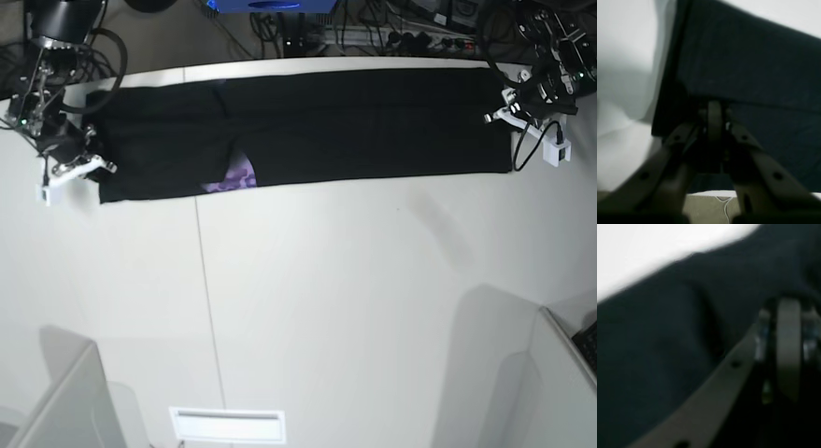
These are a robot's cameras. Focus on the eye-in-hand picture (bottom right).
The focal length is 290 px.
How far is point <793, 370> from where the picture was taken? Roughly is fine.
4 in.
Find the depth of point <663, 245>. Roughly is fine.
7 in.
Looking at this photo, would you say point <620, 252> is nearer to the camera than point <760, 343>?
Nope.
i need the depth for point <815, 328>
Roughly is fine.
4 in.
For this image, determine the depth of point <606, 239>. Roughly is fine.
8 in.
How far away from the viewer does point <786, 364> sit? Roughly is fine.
4 in.
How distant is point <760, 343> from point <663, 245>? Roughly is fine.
4 in.
